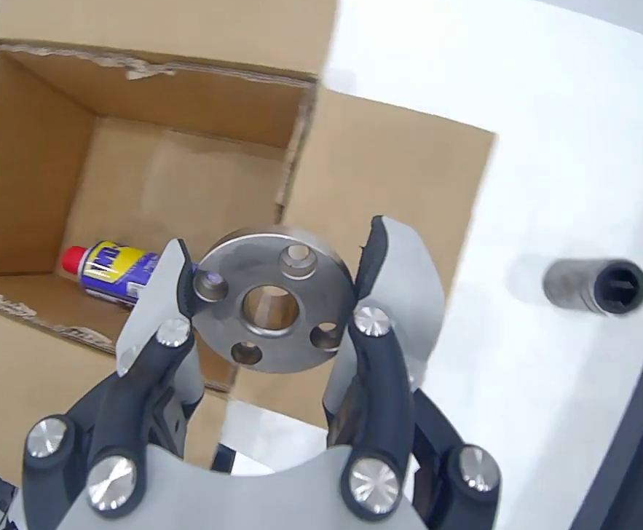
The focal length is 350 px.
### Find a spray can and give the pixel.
(118, 270)

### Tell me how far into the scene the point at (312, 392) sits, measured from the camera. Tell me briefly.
24.5 cm from the camera.

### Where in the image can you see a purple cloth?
I can't find the purple cloth in this picture.

